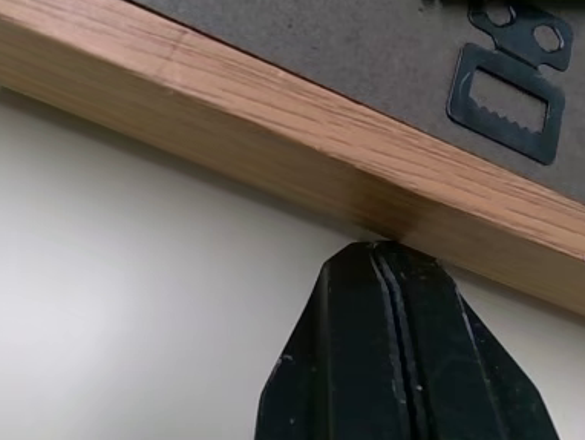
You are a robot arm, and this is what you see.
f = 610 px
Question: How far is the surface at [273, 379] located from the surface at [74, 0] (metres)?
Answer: 0.049 m

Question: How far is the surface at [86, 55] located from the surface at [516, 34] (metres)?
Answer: 0.070 m

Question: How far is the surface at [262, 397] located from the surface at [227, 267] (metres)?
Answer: 0.030 m

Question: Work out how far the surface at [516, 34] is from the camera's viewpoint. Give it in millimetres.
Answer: 101 mm

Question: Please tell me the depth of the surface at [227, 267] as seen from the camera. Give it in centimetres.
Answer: 9.2 cm

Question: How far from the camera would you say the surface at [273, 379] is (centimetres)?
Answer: 6.7 cm

